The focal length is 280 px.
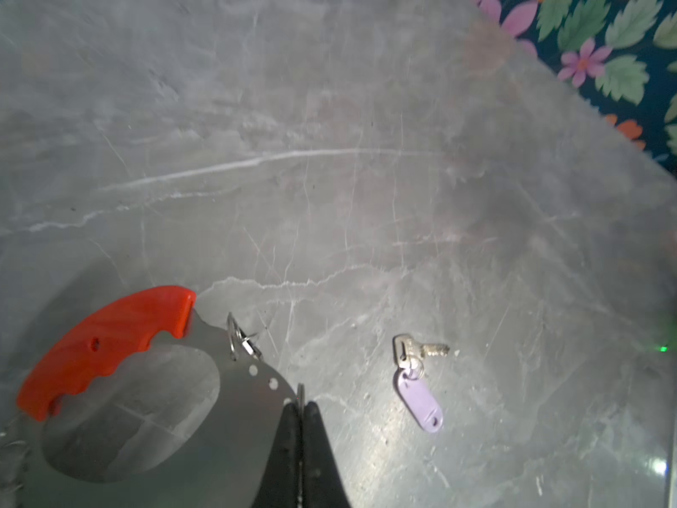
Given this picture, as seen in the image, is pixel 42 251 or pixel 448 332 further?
pixel 448 332

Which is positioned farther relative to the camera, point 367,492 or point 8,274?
point 8,274

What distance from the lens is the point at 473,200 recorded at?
327 millimetres

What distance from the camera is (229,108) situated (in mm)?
250

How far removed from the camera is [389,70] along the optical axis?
34.4 centimetres

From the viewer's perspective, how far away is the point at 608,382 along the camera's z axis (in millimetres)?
316

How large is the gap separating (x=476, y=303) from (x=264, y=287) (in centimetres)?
20.0

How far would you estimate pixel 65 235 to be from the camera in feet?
0.567

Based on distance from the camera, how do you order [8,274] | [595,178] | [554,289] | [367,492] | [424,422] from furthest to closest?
1. [595,178]
2. [554,289]
3. [424,422]
4. [8,274]
5. [367,492]

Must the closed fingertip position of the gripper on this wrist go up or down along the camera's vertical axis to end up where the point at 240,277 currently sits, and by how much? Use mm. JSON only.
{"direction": "up", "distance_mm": 35}

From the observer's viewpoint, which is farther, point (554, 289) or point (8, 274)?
point (554, 289)

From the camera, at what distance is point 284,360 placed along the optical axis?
0.204 meters

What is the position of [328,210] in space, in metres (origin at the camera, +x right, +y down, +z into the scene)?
(-0.011, -0.036, 0.256)

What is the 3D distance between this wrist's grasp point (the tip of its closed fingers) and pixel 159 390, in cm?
13.2

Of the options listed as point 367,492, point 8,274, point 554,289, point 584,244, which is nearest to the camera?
point 367,492

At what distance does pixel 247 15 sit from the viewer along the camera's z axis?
291 mm

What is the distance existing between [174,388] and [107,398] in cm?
3.8

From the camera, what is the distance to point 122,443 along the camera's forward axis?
15.5cm

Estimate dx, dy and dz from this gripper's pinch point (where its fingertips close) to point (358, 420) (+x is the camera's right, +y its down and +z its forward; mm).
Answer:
(26, 63, 119)

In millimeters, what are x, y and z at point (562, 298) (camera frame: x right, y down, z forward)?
(231, 44, 329)

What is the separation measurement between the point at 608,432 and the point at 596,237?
0.201m

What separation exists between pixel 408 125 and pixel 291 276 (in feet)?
0.702

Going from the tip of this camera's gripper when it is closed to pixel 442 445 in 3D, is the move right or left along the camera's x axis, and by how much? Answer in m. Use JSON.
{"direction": "right", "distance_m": 0.092}

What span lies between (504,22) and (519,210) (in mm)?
360

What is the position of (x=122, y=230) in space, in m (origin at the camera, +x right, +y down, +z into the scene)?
(-0.157, -0.016, 0.187)

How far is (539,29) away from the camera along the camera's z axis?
50.1 cm

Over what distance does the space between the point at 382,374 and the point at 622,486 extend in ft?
0.798
